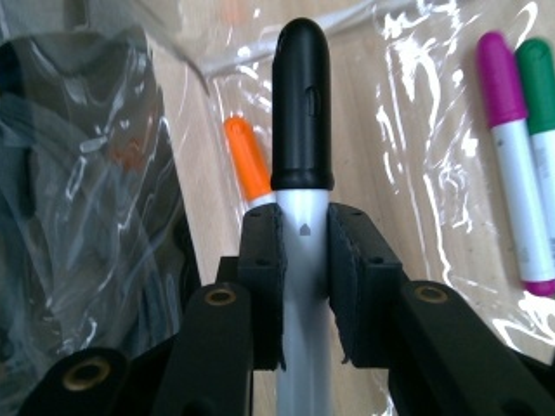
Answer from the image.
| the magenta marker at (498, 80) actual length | 13.4 cm |
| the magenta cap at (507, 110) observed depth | 18.4 cm |
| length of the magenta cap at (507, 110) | 4.5 cm |
